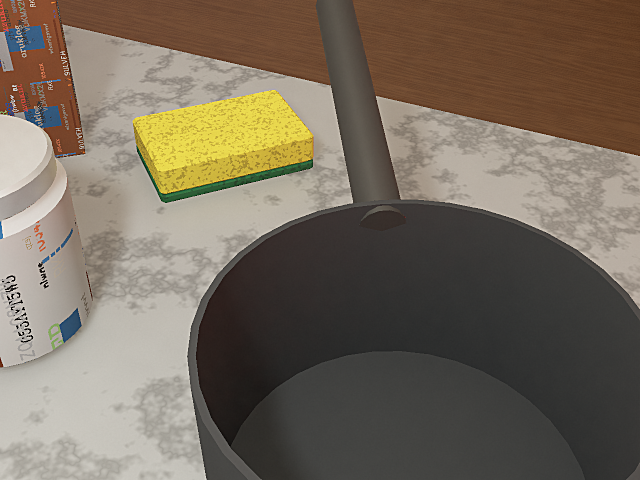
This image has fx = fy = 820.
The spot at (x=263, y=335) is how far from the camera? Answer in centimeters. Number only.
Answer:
36.8
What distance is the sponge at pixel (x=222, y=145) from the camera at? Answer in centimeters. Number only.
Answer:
52.2
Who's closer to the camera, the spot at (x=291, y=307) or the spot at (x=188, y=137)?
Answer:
spot at (x=291, y=307)
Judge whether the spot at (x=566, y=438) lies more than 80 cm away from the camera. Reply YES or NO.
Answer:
NO.
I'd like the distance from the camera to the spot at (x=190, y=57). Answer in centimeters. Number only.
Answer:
67.4
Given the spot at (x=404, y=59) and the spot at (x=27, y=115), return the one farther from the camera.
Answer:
spot at (x=404, y=59)
